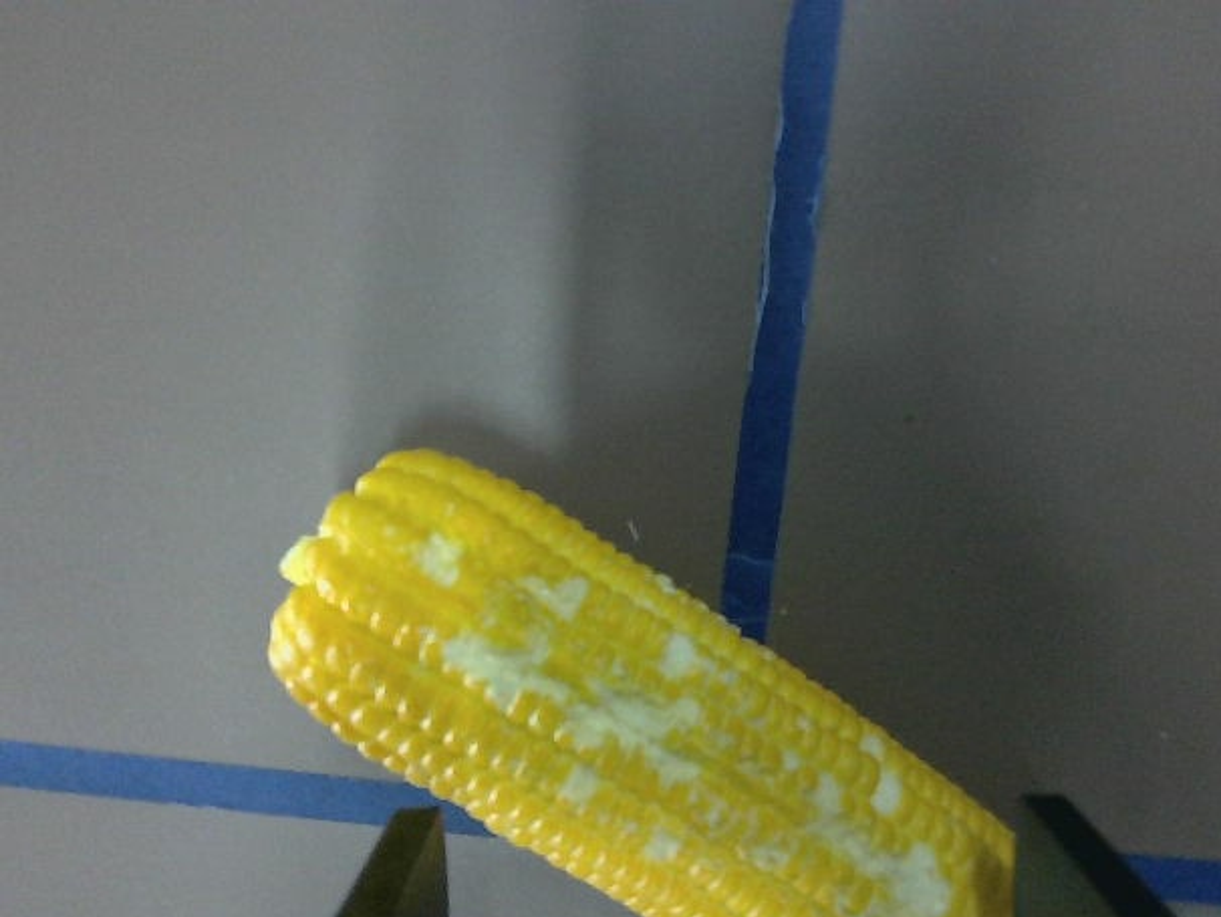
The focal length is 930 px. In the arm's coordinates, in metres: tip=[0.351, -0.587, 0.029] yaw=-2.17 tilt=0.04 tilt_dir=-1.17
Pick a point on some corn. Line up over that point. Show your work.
Corn: pixel (645, 748)
Going straight down, the gripper lands at: (722, 822)
Gap right in the image ≈ -0.013 m
Gap up in the image ≈ 0.018 m
Image right, in the arm's axes = (cos(yaw), sin(yaw)) = (cos(-2.17), sin(-2.17)) = (-0.564, -0.826)
Image up, in the arm's axes = (-sin(yaw), cos(yaw)) = (0.826, -0.564)
Move = gap right * image right + gap up * image up = -0.013 * (-0.564, -0.826) + 0.018 * (0.826, -0.564) = (0.022, 0.001) m
Target = tip + move = (0.351, -0.587) + (0.022, 0.001) = (0.373, -0.586) m
Distance to move = sqrt(0.022^2 + 0.001^2) = 0.022 m
Already lined up (within 0.02 m)? 0.022 >= 0.02, so no
